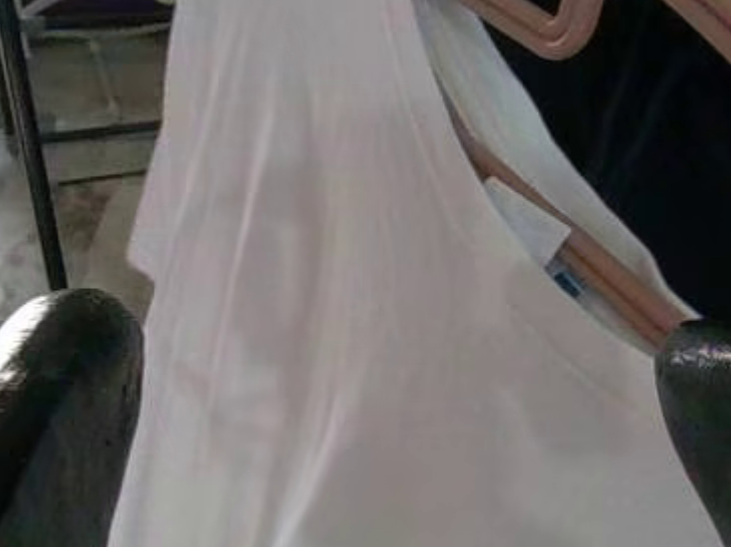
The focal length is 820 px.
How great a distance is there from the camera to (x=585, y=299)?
0.220m

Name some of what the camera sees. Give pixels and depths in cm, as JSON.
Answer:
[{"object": "white shirt", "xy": [305, 309], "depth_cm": 30.3}]

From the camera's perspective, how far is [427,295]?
0.826 ft

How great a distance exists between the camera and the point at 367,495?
0.283 metres

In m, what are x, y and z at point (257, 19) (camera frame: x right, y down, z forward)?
(-0.037, -0.088, 0.283)

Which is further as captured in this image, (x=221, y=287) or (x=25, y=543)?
(x=221, y=287)

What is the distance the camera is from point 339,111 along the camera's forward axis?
0.263 meters

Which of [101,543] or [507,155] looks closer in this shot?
[101,543]

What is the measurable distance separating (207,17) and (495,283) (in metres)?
0.155

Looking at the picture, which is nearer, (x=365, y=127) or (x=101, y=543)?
(x=101, y=543)

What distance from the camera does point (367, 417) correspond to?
0.911 feet

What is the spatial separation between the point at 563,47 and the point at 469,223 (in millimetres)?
54

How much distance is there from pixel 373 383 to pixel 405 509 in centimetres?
4.4

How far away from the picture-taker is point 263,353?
12.69 inches

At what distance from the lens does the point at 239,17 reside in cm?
29.0

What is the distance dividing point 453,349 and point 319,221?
71 millimetres

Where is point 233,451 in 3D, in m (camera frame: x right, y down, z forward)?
(-0.054, 0.074, 0.335)

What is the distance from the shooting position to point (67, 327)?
0.275ft
